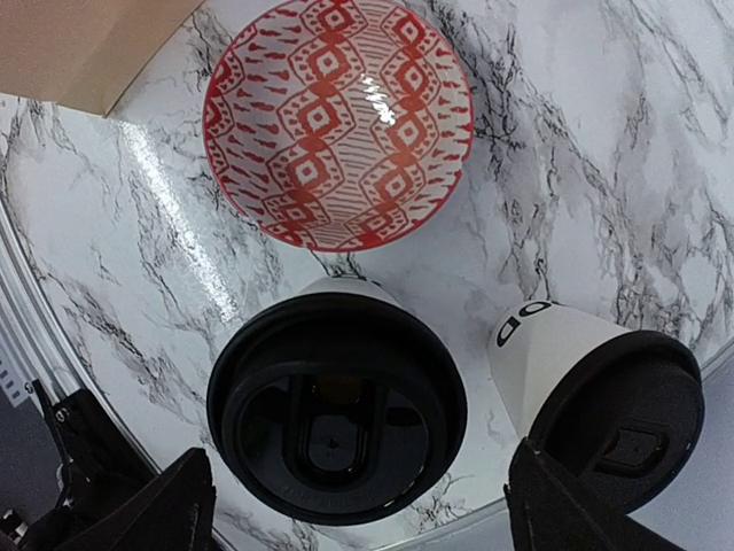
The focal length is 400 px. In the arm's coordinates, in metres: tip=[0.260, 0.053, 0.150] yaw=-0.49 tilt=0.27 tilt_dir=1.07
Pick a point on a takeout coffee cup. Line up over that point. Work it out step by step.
Takeout coffee cup: pixel (604, 395)
Going straight down, the gripper lands at: (361, 437)
Error right in the image ≈ 0.087 m
Error up in the image ≈ 0.003 m
Image right, in the arm's axes = (cos(yaw), sin(yaw)) = (cos(-0.49), sin(-0.49)) = (0.882, -0.471)
Image up, in the arm's axes = (-sin(yaw), cos(yaw)) = (0.471, 0.882)
Move = error right · image right + error up · image up = 0.087 · (0.882, -0.471) + 0.003 · (0.471, 0.882) = (0.078, -0.038) m
Goal = tip + move = (0.260, 0.053) + (0.078, -0.038) = (0.338, 0.015) m
Distance to move = √(0.078² + (-0.038)²) = 0.087 m
Already lined up (within 0.02 m)? 0.087 ≥ 0.02, so no
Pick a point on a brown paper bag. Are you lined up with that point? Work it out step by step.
Brown paper bag: pixel (72, 52)
Going straight down, the gripper lands at: (361, 437)
Error right in the image ≈ -0.139 m
Error up in the image ≈ 0.149 m
Image right, in the arm's axes = (cos(yaw), sin(yaw)) = (cos(-0.49), sin(-0.49)) = (0.882, -0.471)
Image up, in the arm's axes = (-sin(yaw), cos(yaw)) = (0.471, 0.882)
Move = error right · image right + error up · image up = -0.139 · (0.882, -0.471) + 0.149 · (0.471, 0.882) = (-0.052, 0.197) m
Goal = tip + move = (0.260, 0.053) + (-0.052, 0.197) = (0.208, 0.250) m
Distance to move = √((-0.052)² + 0.197²) = 0.204 m
Lined up (within 0.02 m)? 0.204 ≥ 0.02, so no
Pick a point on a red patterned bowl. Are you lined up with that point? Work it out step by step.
Red patterned bowl: pixel (340, 117)
Going straight down, the gripper lands at: (361, 437)
Error right in the image ≈ -0.009 m
Error up in the image ≈ 0.112 m
Image right, in the arm's axes = (cos(yaw), sin(yaw)) = (cos(-0.49), sin(-0.49)) = (0.882, -0.471)
Image up, in the arm's axes = (-sin(yaw), cos(yaw)) = (0.471, 0.882)
Move = error right · image right + error up · image up = -0.009 · (0.882, -0.471) + 0.112 · (0.471, 0.882) = (0.045, 0.103) m
Goal = tip + move = (0.260, 0.053) + (0.045, 0.103) = (0.305, 0.156) m
Distance to move = √(0.045² + 0.103²) = 0.112 m
Lined up (within 0.02 m)? 0.112 ≥ 0.02, so no
